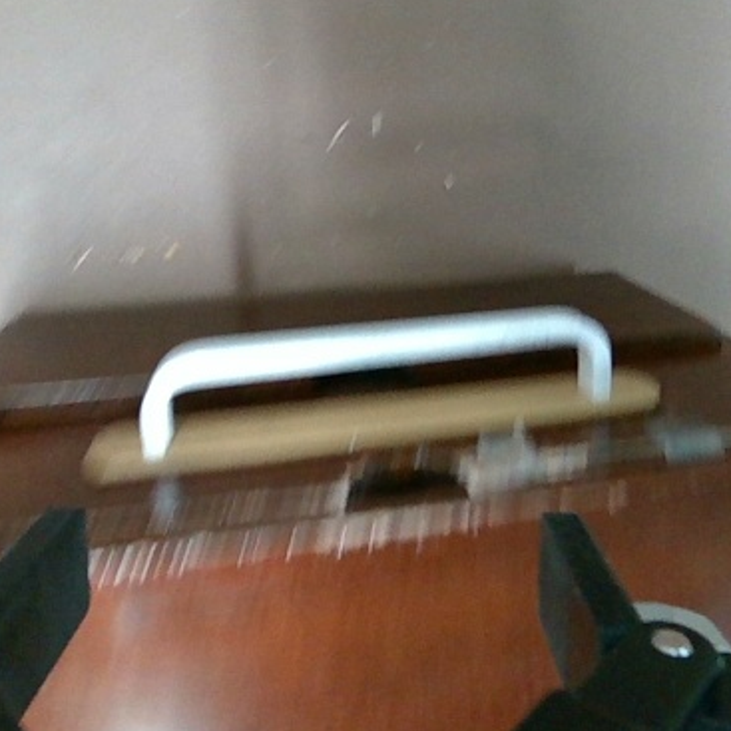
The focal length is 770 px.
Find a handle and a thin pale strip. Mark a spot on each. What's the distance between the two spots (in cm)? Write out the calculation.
Handle: pixel (285, 353), depth: about 25.0 cm
Thin pale strip: pixel (347, 423), depth: about 26.1 cm
Difference across the image: about 3.2 cm
Depth difference = 26.1 - 25.0 = 1.1 cm
Straight-line distance = sqrt(difference across the image^2 + depth difference^2) = sqrt(3.2^2 + 1.1^2) = 3.4 cm
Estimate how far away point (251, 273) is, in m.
0.409
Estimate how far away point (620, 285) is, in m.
0.411
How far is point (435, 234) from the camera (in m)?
0.420
